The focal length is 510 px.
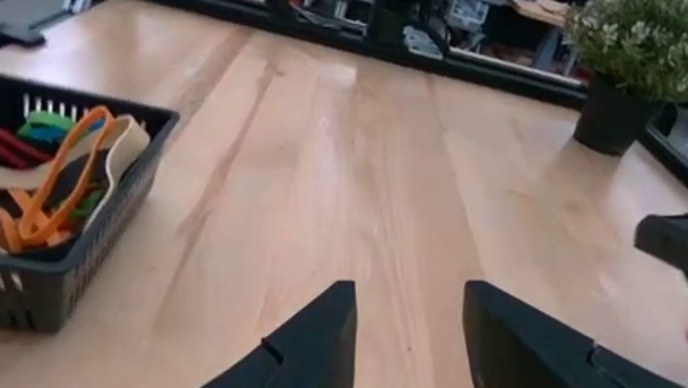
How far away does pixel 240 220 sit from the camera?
33.9 cm

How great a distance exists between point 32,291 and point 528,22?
2.674 metres

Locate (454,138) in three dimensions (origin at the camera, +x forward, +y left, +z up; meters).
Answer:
(0.548, -0.118, 0.060)

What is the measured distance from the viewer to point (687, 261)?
0.258 m

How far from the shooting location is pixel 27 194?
0.268m

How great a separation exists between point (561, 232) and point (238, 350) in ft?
0.977

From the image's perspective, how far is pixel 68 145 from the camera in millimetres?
278

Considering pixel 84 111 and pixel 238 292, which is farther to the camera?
pixel 84 111

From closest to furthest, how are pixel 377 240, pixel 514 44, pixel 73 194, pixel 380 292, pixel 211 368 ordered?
pixel 211 368, pixel 73 194, pixel 380 292, pixel 377 240, pixel 514 44

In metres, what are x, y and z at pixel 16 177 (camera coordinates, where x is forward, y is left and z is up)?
(0.269, 0.171, 0.008)

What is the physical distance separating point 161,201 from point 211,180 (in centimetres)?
4.4

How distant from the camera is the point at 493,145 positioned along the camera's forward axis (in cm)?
55.2

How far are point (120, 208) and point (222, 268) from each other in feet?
0.221

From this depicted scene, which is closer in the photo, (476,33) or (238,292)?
(238,292)

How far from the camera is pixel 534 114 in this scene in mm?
688

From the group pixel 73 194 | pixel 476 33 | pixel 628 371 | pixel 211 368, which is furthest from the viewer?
pixel 476 33

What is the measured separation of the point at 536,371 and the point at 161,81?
0.487m

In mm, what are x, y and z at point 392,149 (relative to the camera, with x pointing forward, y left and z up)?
(484, -46, 42)

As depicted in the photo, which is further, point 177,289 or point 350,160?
point 350,160

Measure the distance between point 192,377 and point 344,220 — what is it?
16.6 cm

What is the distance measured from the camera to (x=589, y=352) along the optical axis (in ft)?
0.229

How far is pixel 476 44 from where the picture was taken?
226.1cm

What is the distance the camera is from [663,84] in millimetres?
526
